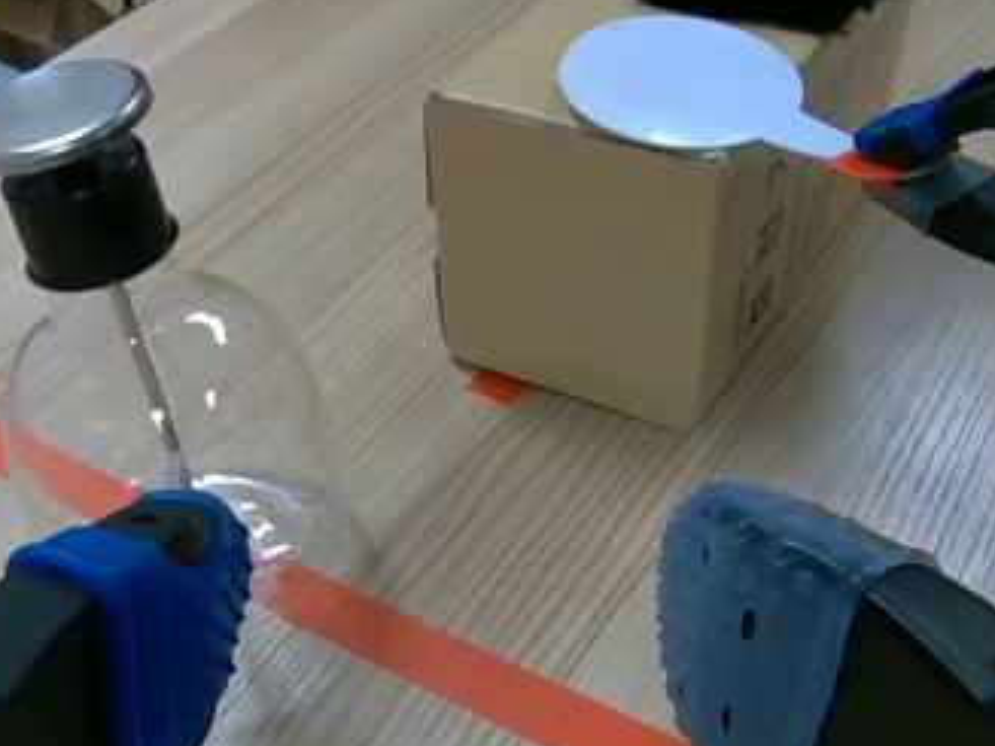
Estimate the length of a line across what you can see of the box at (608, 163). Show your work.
Physical size: about 13.2 cm
Opposite edges: (501, 30), (753, 343)
Size in pixels = sqrt((753 - 501)^2 + (343 - 30)^2) = 402 px
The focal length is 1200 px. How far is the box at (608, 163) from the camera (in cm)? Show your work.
Distance from the camera = focal length * physical size / size in pixels = 1200 * 13.2 / 402 = 39.4 cm
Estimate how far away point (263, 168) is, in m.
0.559
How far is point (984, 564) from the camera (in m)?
0.338
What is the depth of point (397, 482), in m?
0.395
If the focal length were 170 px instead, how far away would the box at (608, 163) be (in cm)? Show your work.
Distance from the camera = focal length * physical size / size in pixels = 170 * 13.2 / 402 = 5.6 cm
